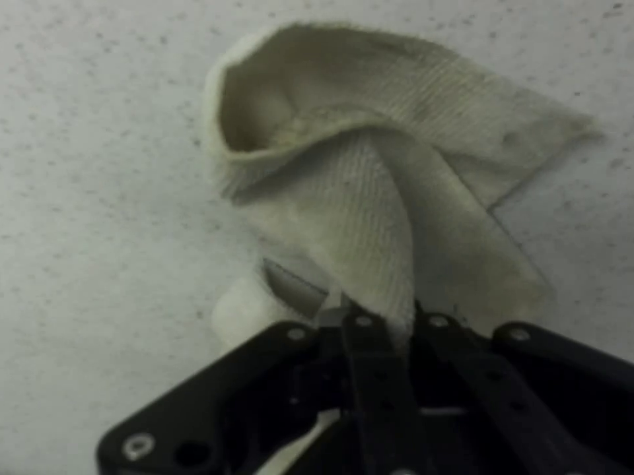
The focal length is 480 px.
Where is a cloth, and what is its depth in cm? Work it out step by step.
Location: (374, 139)
Opposite edges: (204, 91), (510, 238)
Apparent span = √((510 - 204)² + (238 - 91)²) = 339 px
Physical span ≈ 11.5 cm
Distance from the camera = focal length × physical span / apparent span = 480 × 11.5 / 339 = 16.3 cm
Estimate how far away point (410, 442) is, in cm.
7.7
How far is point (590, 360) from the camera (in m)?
0.109
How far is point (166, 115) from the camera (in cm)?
15.8
